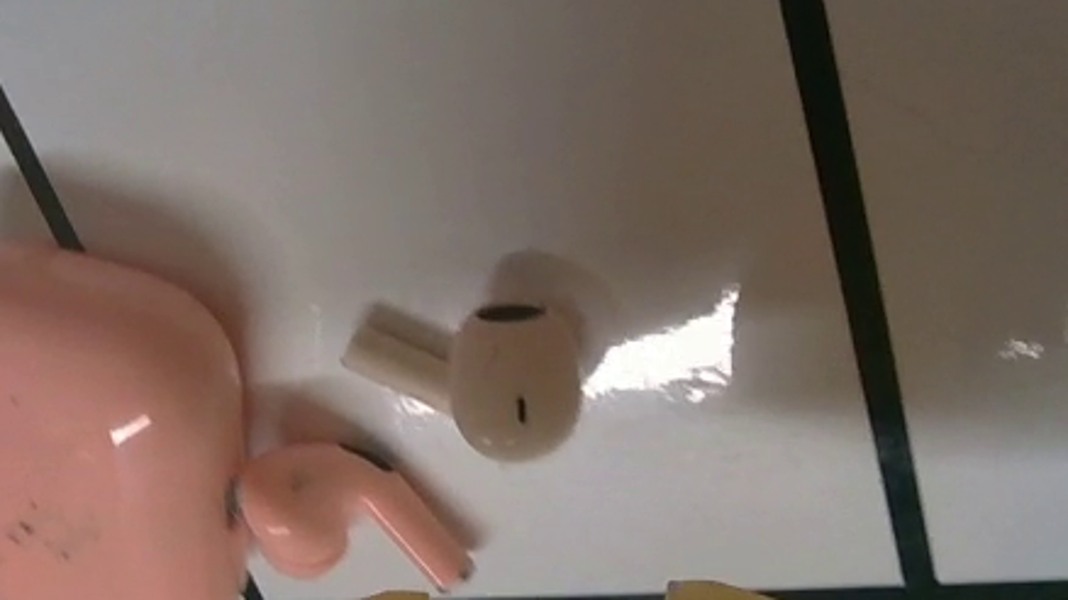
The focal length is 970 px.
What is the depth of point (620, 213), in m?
0.105
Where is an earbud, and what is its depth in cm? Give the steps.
Location: (301, 491)
Endpoints: (241, 505), (438, 520)
Size in the image = sqrt((438 - 241)**2 + (520 - 505)**2) = 198 px
Physical size ~ 2.6 cm
Depth = focal length * physical size / size in the image = 970 * 2.6 / 198 = 12.7 cm
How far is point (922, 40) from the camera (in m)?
0.088
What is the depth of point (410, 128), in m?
0.108
